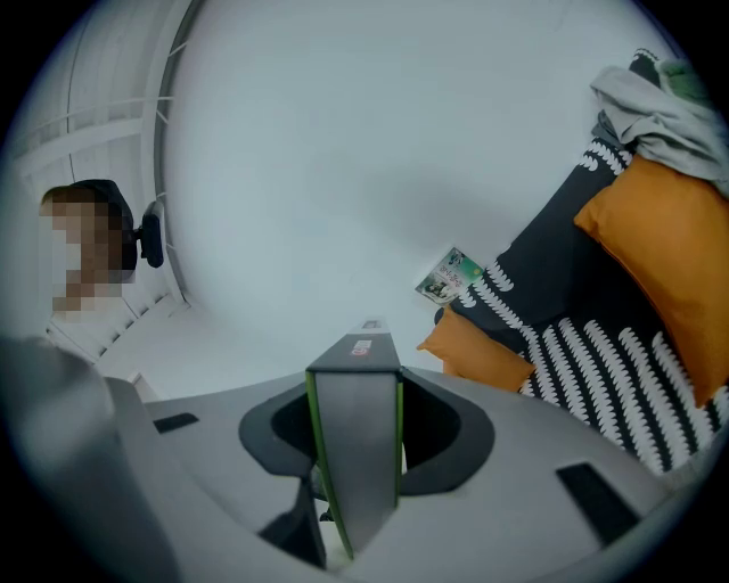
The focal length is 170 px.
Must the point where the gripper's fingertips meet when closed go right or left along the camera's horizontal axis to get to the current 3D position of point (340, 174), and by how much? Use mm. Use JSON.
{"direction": "left", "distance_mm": 74}

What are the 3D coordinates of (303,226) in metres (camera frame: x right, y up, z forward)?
(-0.245, 0.238, 0.646)

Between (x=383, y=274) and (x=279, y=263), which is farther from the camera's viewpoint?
(x=279, y=263)

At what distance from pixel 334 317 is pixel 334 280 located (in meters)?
0.24

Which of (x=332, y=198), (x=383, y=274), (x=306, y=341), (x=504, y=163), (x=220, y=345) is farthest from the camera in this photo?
(x=220, y=345)

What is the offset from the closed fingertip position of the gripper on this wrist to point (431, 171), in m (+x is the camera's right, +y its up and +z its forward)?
(0.192, 0.374, 0.308)

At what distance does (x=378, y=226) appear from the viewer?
555mm

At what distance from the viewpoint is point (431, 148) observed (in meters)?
0.38

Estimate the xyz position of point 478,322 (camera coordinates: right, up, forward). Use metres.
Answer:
(0.399, -0.130, 0.534)

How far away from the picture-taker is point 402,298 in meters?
0.69

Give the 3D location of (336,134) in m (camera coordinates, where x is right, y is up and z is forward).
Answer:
(-0.087, 0.461, 0.424)

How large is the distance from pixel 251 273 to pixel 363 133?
0.94m

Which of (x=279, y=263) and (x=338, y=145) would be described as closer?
(x=338, y=145)

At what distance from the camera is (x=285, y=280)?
864 mm

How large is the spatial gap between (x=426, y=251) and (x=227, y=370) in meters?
2.26

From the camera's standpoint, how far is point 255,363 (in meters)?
1.71

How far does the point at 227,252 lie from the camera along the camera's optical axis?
0.91 metres

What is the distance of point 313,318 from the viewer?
0.97 metres

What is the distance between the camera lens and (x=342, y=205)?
1.814 feet

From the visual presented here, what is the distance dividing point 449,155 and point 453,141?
0.04 meters

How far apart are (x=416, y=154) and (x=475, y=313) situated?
0.54 m

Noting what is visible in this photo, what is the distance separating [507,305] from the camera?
469 mm

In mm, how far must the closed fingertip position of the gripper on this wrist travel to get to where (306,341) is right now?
1170

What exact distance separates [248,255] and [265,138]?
608mm

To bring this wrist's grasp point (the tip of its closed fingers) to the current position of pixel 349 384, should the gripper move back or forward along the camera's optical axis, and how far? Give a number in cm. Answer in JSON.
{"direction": "back", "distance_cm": 2.9}

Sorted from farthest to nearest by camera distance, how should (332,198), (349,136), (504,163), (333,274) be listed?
(333,274)
(332,198)
(349,136)
(504,163)
